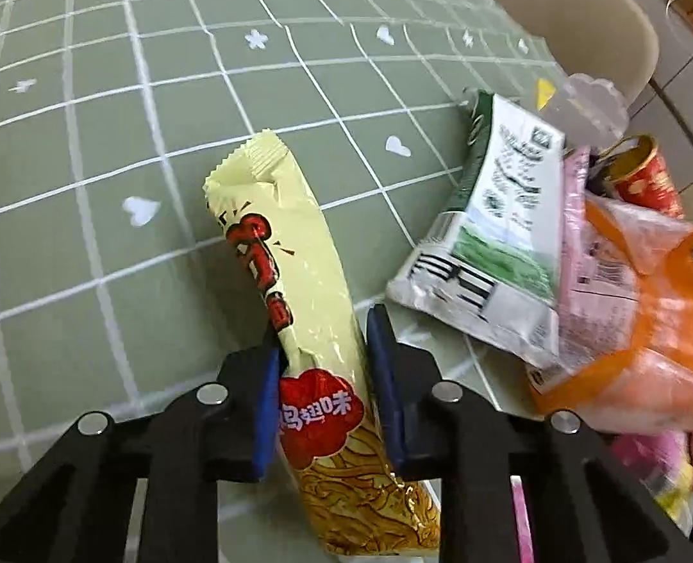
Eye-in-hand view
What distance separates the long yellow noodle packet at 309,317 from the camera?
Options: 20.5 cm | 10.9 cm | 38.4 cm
10.9 cm
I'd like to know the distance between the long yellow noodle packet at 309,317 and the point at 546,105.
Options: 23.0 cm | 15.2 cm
23.0 cm
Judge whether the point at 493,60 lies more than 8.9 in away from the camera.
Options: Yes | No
Yes
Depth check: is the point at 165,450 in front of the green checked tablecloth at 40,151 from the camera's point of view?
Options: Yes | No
Yes
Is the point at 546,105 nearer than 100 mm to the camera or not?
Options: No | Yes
No
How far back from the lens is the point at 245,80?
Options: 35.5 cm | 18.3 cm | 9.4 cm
18.3 cm
